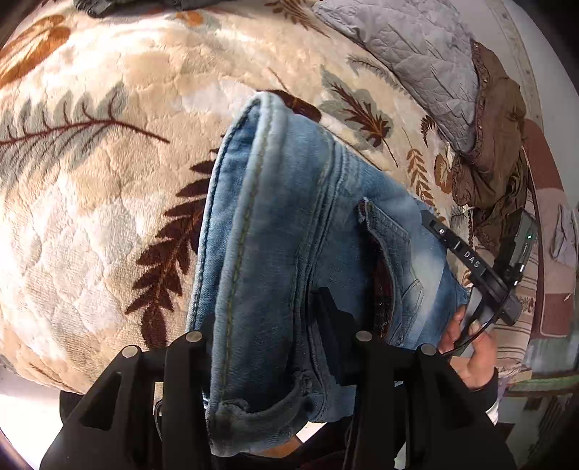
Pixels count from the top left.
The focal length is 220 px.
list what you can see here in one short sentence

there's a denim garment on a leaf-print quilt, a grey quilted item, some brown fabric, black gripper parts and a person's hand.

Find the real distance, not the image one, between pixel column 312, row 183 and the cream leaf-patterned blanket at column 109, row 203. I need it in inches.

4.1 inches.

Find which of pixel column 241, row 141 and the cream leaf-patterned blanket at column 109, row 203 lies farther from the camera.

Pixel column 241, row 141.

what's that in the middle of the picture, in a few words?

a piece of blue denim clothing

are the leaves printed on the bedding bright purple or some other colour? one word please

brown

